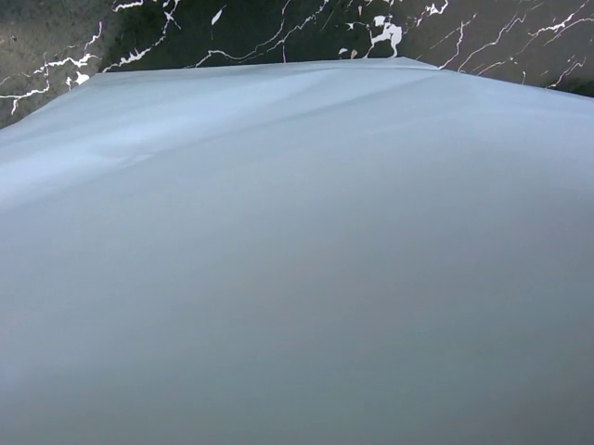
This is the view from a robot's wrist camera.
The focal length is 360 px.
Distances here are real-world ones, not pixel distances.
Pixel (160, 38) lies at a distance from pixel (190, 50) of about 1.9 centimeters.
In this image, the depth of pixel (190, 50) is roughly 23.4 centimeters.
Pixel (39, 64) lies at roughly 22.3 centimeters from the camera.
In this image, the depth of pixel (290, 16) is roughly 23.4 centimeters.
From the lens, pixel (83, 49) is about 22.3 centimeters away.
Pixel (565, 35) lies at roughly 27.2 centimeters from the camera.
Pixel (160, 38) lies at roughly 22.7 centimeters from the camera.
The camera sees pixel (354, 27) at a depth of 24.4 centimeters.
